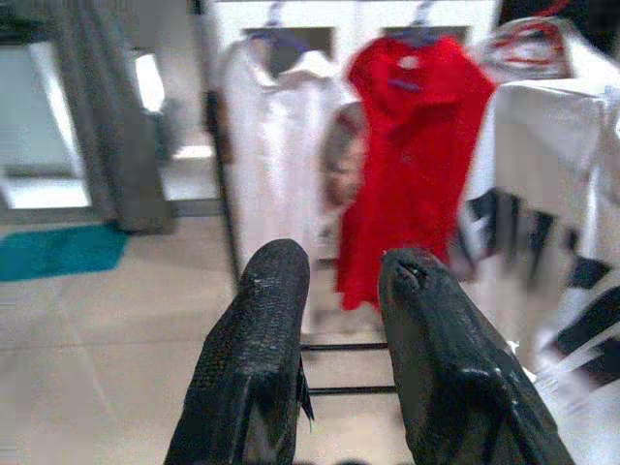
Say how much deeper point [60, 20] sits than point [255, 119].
39.3 centimetres

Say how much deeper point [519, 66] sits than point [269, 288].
56.8 centimetres

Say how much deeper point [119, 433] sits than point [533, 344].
46.7 centimetres

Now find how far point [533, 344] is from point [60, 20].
131.3 centimetres

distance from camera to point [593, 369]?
34.3 centimetres

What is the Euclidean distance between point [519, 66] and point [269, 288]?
72.5 centimetres

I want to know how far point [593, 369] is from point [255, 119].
56.3 centimetres

